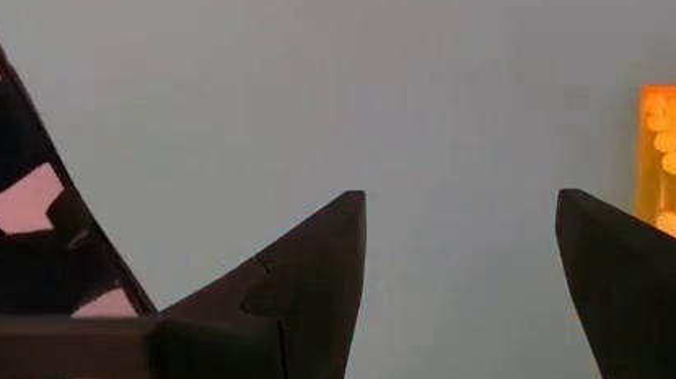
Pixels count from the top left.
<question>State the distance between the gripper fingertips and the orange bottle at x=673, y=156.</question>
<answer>10.5 centimeters</answer>
